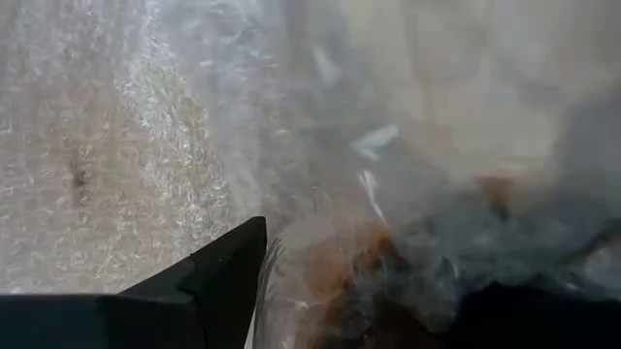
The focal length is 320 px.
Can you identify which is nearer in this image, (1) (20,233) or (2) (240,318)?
(2) (240,318)

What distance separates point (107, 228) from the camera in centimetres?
14.7

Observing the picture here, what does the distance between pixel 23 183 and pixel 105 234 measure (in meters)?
0.05

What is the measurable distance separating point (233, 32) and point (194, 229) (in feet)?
0.33

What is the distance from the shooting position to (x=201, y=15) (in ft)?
0.53

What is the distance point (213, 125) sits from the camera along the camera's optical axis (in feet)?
0.51

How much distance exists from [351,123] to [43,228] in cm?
15.5

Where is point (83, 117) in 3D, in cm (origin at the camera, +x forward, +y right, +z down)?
(15.4, -11.3, -2.9)

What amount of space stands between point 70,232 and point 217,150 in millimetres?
78

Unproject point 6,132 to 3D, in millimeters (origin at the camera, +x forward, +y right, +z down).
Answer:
(151, -149, -22)

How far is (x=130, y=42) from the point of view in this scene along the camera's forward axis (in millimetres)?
161

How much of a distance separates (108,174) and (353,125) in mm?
123

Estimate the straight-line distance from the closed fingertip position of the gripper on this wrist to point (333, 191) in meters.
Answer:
0.05

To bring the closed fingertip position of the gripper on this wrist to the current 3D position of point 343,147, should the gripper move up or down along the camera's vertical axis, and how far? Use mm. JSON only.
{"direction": "up", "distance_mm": 34}

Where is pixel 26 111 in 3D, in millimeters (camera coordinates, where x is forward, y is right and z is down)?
(153, -141, -32)

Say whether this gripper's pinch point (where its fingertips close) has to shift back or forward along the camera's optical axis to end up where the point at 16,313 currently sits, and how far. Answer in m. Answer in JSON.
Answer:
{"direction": "back", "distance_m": 0.076}

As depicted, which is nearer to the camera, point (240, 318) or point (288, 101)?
point (240, 318)

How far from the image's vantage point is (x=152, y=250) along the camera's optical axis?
5.76 inches

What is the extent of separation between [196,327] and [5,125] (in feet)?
0.56

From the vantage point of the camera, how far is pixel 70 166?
0.15 meters

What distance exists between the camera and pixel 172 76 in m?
0.16

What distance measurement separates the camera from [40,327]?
0.114ft

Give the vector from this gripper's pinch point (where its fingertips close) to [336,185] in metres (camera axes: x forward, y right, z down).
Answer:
(0.045, 0.001, -0.015)

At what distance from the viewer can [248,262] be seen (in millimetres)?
83
